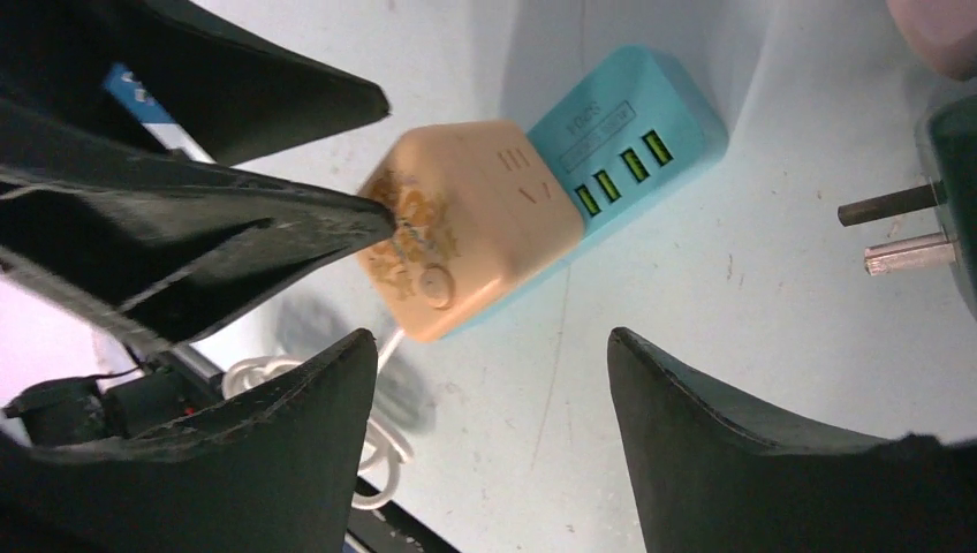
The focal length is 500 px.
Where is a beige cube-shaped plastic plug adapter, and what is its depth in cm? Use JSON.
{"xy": [490, 224], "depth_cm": 14.6}
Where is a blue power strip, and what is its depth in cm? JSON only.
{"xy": [629, 137], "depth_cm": 17.1}
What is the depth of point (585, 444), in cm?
24.7
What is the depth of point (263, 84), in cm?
18.0
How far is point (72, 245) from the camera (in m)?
0.127
